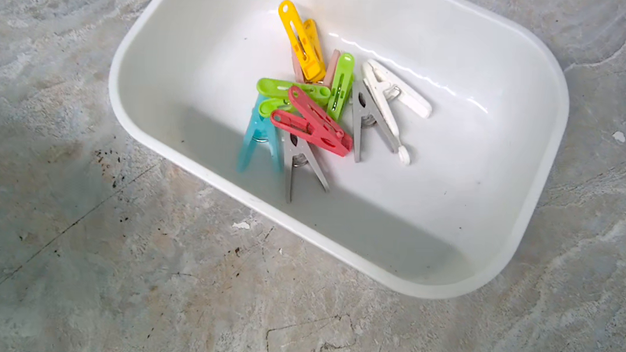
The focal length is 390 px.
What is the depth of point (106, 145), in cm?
28.0
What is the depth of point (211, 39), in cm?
28.9
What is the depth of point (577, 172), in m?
0.279
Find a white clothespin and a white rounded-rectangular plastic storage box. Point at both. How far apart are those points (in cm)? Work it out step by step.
White clothespin: pixel (397, 88), depth ≈ 28.8 cm
White rounded-rectangular plastic storage box: pixel (428, 224), depth ≈ 26.5 cm
Offset across the image ≈ 9.3 cm
Depth offset = 28.8 − 26.5 = 2.3 cm
Straight-line distance = √(offset across the image² + depth offset²) = √(9.3² + 2.3²) = 9.6 cm
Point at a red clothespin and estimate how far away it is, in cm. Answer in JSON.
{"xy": [311, 127], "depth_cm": 26.9}
